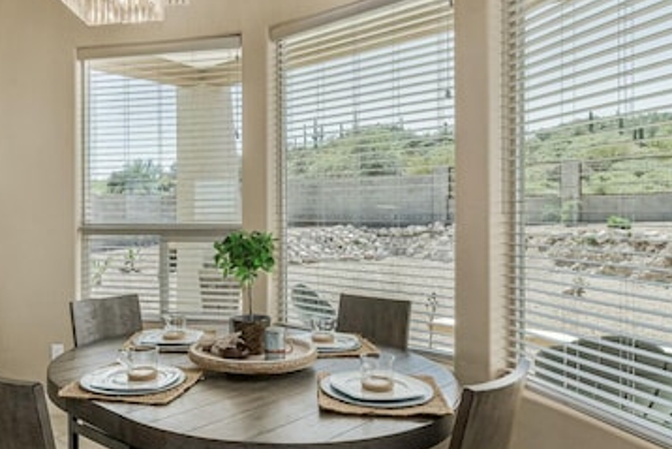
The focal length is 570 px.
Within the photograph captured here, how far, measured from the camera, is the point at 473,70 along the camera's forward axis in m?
2.60

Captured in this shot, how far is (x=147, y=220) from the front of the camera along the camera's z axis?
3542 millimetres

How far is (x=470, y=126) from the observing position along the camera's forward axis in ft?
8.61

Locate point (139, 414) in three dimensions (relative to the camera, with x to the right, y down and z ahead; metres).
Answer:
(-0.56, 0.54, 1.53)

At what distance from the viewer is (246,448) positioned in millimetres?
1390

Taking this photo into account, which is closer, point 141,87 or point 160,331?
point 160,331

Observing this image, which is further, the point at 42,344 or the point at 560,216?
the point at 42,344

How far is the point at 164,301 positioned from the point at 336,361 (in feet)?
5.66

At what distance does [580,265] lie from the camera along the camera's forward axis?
2284 millimetres

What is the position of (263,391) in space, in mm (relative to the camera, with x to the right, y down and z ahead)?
(-244, 546, 1816)

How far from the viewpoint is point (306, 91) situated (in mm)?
3272

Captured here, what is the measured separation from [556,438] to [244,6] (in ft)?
8.92

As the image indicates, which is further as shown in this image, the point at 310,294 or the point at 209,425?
the point at 310,294

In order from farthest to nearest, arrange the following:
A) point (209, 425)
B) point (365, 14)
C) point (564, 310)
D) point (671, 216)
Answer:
point (365, 14) > point (564, 310) > point (671, 216) > point (209, 425)

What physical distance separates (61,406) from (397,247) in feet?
5.99

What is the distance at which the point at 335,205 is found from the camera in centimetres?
317

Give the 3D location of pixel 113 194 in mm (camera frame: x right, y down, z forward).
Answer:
(-1478, -199, 3551)

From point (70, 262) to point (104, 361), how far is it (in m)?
1.68

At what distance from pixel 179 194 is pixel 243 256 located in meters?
1.67

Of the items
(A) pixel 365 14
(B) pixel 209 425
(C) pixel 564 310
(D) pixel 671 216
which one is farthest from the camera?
(A) pixel 365 14

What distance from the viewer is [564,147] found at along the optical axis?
7.68 ft

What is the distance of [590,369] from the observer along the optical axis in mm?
2284

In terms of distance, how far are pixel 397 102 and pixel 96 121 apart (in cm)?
197
